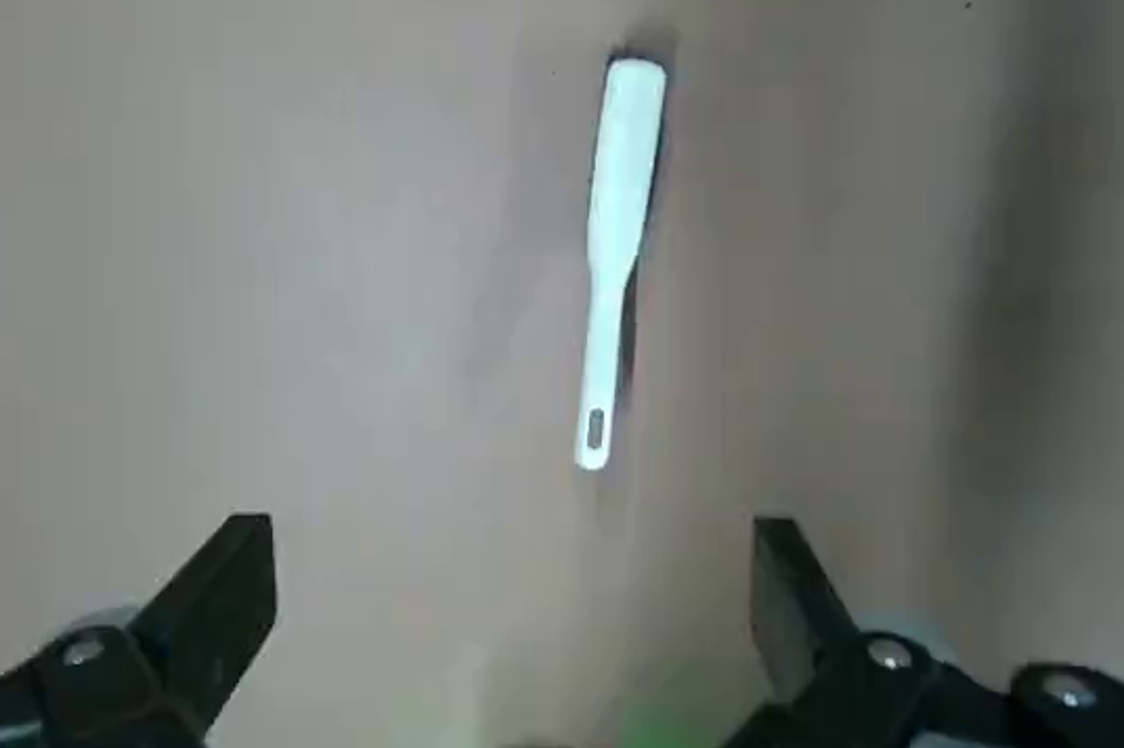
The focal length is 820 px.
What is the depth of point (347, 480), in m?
0.646
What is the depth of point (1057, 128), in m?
0.584
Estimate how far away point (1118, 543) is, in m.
0.660
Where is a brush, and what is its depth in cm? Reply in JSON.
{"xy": [634, 82], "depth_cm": 52.6}
